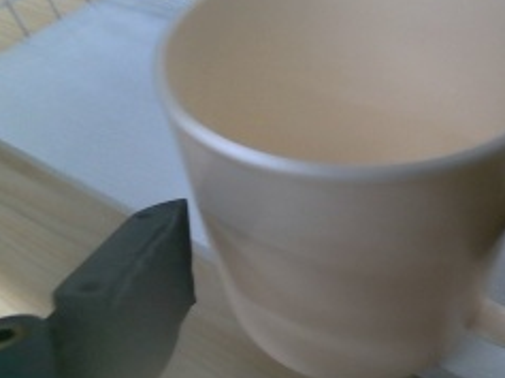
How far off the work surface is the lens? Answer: 0.156 meters
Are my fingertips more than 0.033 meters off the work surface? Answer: yes
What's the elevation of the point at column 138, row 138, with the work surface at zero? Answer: 0.015 meters
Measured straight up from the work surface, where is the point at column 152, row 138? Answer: 0.015 meters
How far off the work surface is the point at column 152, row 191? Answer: 0.015 meters
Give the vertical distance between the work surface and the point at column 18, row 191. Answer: 0.000 meters
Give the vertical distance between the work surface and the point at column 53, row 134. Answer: 0.015 meters
